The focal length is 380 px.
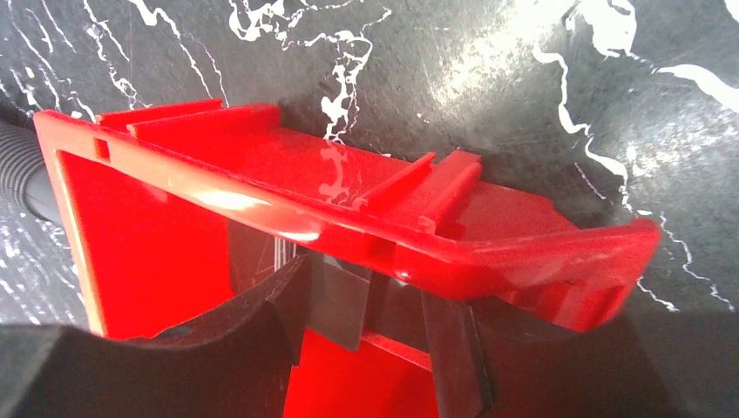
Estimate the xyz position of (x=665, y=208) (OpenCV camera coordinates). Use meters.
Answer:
(0.093, -0.001, 0.118)

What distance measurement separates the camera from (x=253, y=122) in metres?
0.157

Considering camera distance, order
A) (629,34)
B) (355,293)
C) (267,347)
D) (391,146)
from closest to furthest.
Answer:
(267,347) < (629,34) < (391,146) < (355,293)

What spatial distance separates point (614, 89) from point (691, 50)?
19mm

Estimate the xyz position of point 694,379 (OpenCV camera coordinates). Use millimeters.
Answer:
(26, 13, 30)

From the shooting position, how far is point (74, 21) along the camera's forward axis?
0.699ft

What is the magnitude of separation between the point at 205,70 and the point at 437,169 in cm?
12.9

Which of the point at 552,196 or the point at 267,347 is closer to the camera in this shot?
the point at 267,347

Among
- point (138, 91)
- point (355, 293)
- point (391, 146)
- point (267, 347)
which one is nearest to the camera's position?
point (267, 347)

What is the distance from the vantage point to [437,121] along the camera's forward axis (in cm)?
14.1

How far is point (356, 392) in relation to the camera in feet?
0.578

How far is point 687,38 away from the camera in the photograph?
0.102 metres

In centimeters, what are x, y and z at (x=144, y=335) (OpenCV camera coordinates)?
(-10.3, 5.6, 17.1)

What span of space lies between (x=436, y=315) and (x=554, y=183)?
63mm

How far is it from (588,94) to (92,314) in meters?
0.204

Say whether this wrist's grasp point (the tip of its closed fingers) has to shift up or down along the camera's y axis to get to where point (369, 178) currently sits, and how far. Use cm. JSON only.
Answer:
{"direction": "up", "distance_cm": 3.0}

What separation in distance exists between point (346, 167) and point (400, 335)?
9.7cm

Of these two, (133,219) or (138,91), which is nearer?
(133,219)

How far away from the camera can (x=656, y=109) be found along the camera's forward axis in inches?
4.34

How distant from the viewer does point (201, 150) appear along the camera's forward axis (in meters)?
0.129

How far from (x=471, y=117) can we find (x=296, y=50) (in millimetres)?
78

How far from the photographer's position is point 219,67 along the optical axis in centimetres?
17.8

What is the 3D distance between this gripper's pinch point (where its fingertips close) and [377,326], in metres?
0.058

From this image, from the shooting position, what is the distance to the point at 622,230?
9.0 centimetres

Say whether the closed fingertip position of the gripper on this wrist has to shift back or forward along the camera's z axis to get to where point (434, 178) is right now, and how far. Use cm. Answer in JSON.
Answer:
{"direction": "back", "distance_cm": 3.0}

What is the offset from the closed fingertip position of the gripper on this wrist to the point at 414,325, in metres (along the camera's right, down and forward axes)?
(0.023, 0.035, 0.033)

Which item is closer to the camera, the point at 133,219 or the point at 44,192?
the point at 133,219
